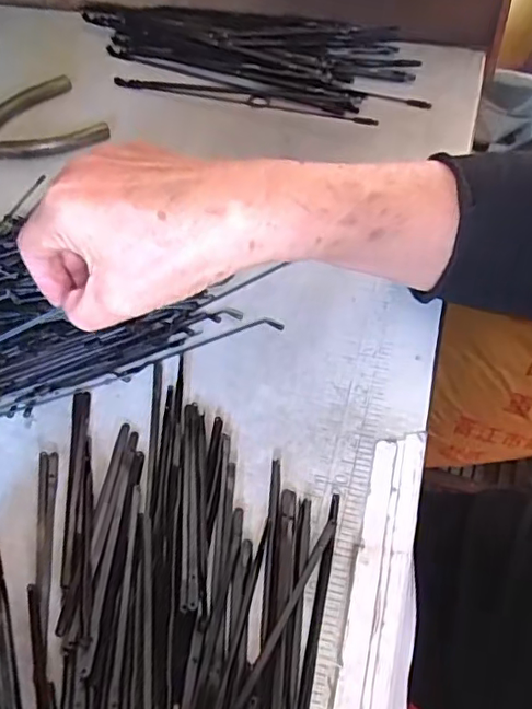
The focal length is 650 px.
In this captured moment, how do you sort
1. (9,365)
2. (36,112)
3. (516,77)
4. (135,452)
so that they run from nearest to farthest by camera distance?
(135,452) < (9,365) < (36,112) < (516,77)

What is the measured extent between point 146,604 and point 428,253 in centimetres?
19.5

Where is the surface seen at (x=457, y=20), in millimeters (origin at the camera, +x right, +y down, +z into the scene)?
(146, -256, 506)

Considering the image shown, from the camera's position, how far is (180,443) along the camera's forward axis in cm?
30.0

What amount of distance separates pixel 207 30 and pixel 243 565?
417 millimetres

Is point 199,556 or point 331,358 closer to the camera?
point 199,556

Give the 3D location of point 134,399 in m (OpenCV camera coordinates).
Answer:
(-0.065, 0.023, 0.320)

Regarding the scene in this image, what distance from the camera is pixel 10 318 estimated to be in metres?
0.345

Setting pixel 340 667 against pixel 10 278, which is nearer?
pixel 340 667

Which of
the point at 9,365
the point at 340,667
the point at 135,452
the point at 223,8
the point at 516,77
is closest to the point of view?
the point at 340,667

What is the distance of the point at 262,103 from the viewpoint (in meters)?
0.468

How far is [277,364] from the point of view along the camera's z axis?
0.332 meters

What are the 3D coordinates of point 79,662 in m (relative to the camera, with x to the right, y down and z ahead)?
(-0.070, 0.115, 0.239)

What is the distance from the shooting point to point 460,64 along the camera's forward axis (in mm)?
501

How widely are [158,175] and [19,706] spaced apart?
0.708 feet

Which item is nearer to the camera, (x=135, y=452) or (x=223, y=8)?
(x=135, y=452)

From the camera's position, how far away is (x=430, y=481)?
0.818 metres

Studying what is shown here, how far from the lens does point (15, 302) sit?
1.150 feet

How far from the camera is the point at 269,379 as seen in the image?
326 millimetres

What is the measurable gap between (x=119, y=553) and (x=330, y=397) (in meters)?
0.122

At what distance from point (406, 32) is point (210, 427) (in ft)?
1.241

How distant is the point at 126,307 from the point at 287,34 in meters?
0.309

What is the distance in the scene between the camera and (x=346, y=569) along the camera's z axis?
0.868ft
